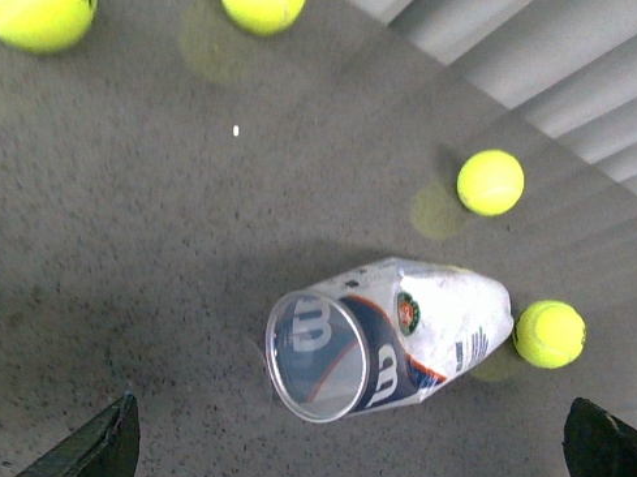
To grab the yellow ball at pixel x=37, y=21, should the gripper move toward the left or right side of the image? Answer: left
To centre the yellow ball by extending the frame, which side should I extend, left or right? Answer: left
